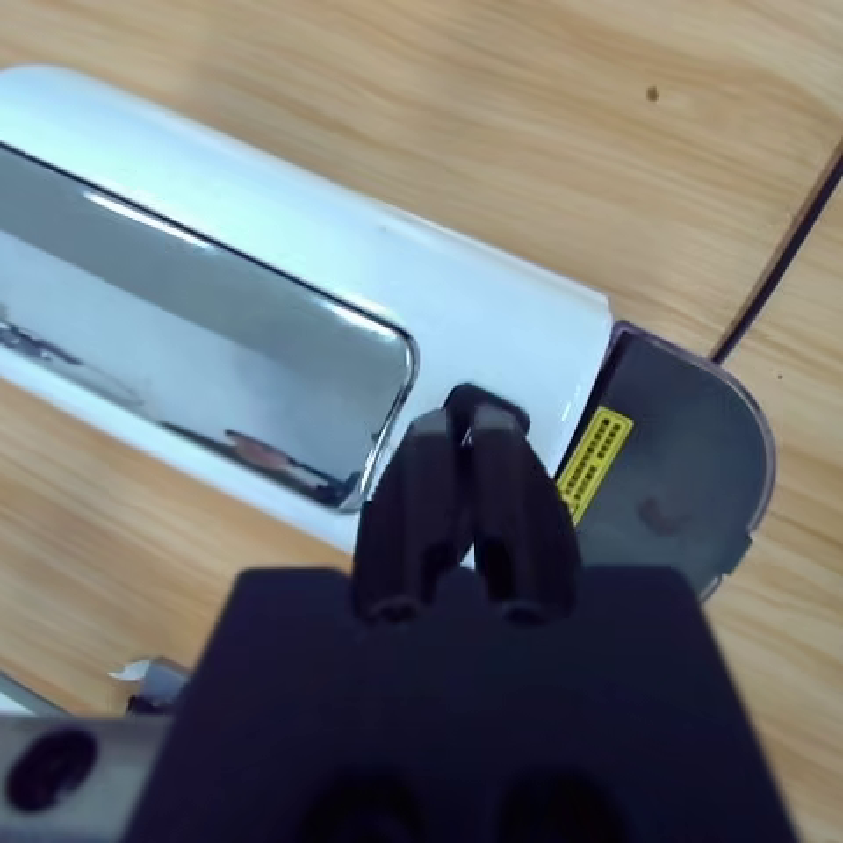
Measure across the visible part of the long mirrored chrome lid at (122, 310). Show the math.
Real size ≈ 5.0 cm
Edges: (86, 387), (167, 219)
Size in the image = √((167 − 86)² + (387 − 219)²) = 187 px
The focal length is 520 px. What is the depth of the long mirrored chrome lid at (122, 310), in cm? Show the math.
Depth = focal length × real size ÷ size in the image = 520 × 5.0 ÷ 187 = 13.9 cm
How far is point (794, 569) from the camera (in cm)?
33.5
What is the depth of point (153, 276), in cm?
12.8
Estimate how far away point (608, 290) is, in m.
0.318
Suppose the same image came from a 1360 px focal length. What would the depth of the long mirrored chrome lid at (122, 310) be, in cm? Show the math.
Depth = focal length × real size ÷ size in the image = 1360 × 5.0 ÷ 187 = 36.4 cm
